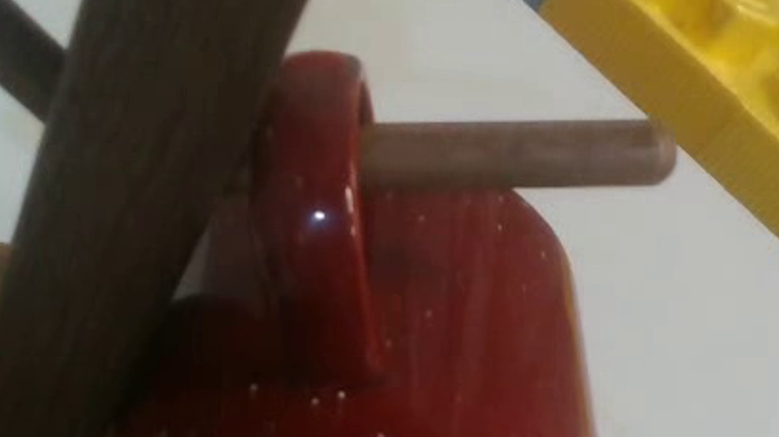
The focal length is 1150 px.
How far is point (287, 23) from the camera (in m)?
0.14
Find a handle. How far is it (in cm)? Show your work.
Pixel: (308, 147)
Edges: (306, 54), (320, 382)
Apparent size = sqrt((320 - 306)**2 + (382 - 54)**2) = 328 px
True size ~ 4.6 cm
Depth = focal length * true size / apparent size = 1150 * 4.6 / 328 = 16.1 cm
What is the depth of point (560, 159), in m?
0.16
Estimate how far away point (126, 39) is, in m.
0.14
